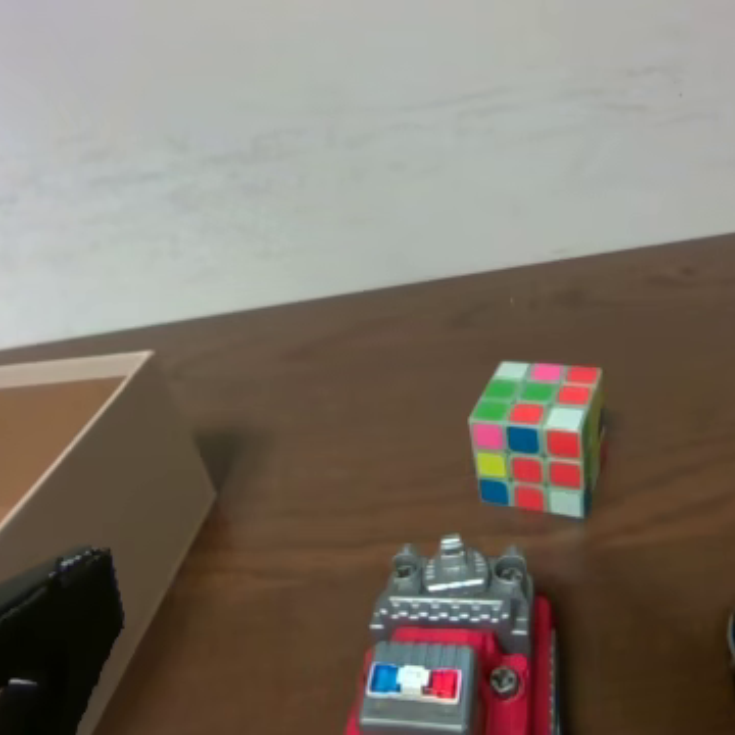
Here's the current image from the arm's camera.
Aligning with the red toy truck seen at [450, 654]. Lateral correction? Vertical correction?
0.7 cm right, 8.0 cm down.

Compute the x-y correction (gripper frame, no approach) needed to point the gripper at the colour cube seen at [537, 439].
5.3 cm right, 9.0 cm down.

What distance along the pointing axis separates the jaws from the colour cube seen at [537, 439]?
About 19.7 cm.

